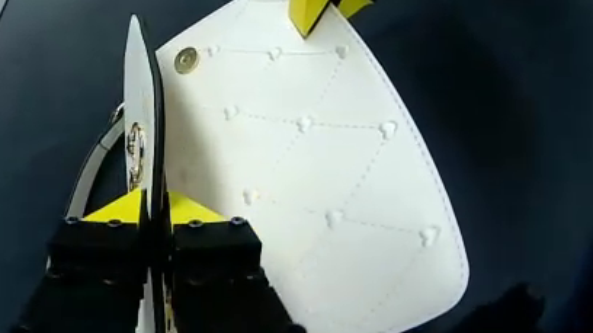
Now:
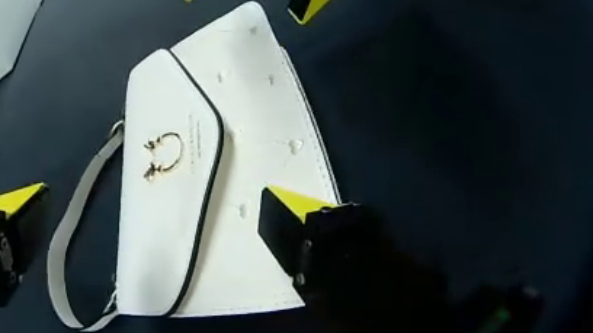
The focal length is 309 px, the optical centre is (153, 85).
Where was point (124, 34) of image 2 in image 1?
[123, 2]
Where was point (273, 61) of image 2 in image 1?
[337, 39]
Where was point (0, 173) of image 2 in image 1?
out of view
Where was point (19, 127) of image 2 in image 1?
out of view
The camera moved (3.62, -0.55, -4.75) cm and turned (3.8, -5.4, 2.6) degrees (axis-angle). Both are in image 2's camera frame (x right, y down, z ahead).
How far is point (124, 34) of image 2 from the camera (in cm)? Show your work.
Match in image 1: (123, 2)
Lens distortion: small
Corrected for the turn = (123, 2) rotated by (-3.8, 5.4, -2.6) degrees = (149, 25)
Parallax in x = 149 - 124 = 25 px
Pixels from centre = 149 - 153 = -4 px
Depth = (focal length * move right - pixels from centre * move ahead) / parallax = (309 * 3.62 - (-4) * (-4.75)) / 25 = (1118.58 - 19) / 25 = 1099.58 / 25 = 44.0 cm
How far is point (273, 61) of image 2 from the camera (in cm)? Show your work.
Match in image 1: (337, 39)
Lens distortion: too large to triangulate
Depth by eye ~ 18.3 cm
